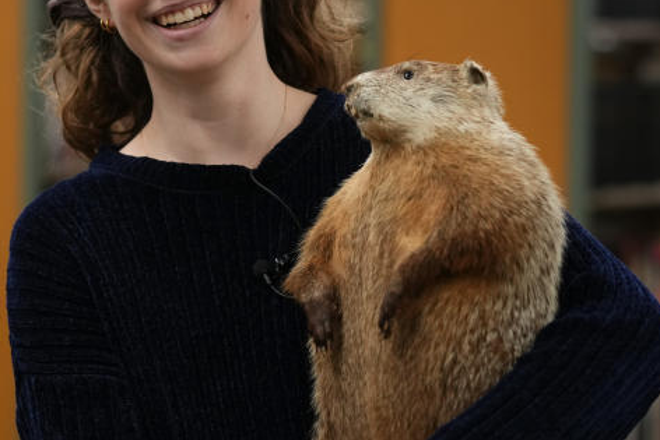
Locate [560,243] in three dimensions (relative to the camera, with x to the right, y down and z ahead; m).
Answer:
(0.15, 0.02, 1.16)

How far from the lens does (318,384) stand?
48.0 inches

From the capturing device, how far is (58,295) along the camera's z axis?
1.30 m

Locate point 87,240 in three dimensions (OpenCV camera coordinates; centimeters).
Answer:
(-18, 2, 132)

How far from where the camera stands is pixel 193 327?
4.29ft

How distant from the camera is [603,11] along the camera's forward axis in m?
5.06

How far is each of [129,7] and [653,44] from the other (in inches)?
177

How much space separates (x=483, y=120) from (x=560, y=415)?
20cm

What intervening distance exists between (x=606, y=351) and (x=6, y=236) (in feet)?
11.8

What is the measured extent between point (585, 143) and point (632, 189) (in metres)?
0.60

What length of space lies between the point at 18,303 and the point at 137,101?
253 mm

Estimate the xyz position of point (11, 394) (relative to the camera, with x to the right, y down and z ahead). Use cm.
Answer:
(-83, 46, 464)

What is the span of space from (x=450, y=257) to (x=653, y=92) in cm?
405

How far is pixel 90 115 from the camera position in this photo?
147cm

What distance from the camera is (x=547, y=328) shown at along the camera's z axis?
116 centimetres

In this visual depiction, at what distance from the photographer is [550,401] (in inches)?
45.3

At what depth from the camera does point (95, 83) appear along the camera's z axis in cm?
147

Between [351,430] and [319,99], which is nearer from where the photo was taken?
[351,430]

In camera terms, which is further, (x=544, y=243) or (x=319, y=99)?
(x=319, y=99)

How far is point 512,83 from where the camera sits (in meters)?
4.43
